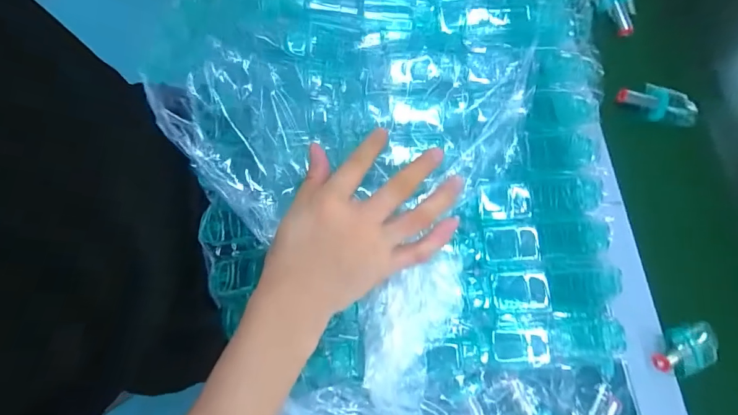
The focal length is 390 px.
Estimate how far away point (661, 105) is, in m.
0.381
